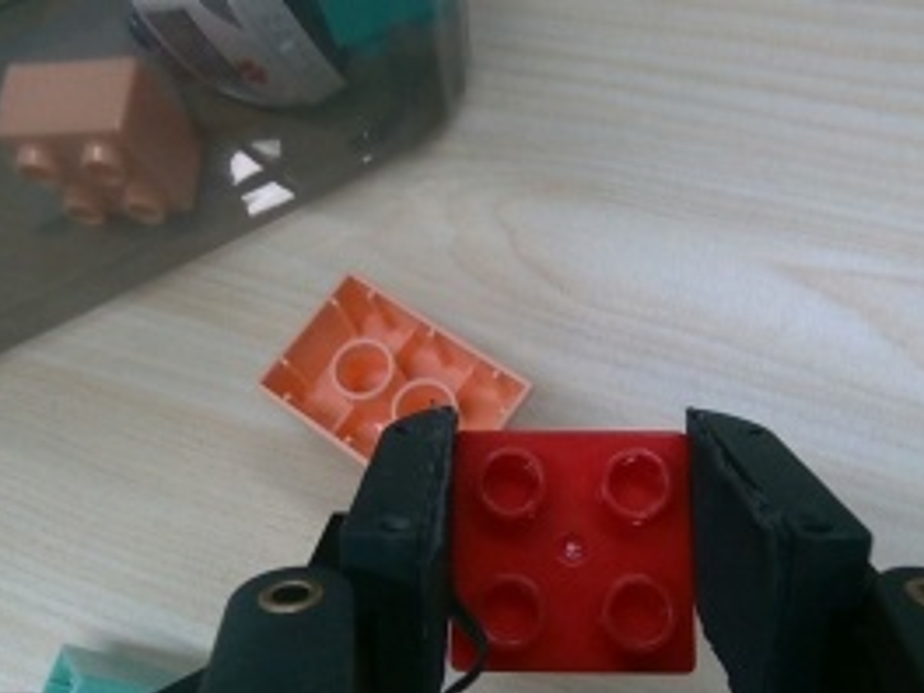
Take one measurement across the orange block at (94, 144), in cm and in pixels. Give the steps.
Physical size ≈ 3.7 cm
Edge pixels: (94, 61), (94, 222)
Size in pixels = 222 - 61 = 161 px
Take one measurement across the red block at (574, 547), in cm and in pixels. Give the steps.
Physical size ≈ 3.1 cm
Edge pixels: (574, 432), (574, 670)
Size in pixels = 670 - 432 = 238 px
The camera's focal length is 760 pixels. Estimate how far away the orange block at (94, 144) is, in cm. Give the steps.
Depth = focal length × physical size / size in pixels = 760 × 3.7 / 161 = 17.5 cm
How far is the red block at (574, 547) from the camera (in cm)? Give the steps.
Depth = focal length × physical size / size in pixels = 760 × 3.1 / 238 = 9.9 cm
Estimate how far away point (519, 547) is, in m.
0.098
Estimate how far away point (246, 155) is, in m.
0.199
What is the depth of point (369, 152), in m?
0.195
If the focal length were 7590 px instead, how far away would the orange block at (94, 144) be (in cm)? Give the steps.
Depth = focal length × physical size / size in pixels = 7590 × 3.7 / 161 = 174.4 cm
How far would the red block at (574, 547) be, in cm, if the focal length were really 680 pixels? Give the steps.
Depth = focal length × physical size / size in pixels = 680 × 3.1 / 238 = 8.9 cm
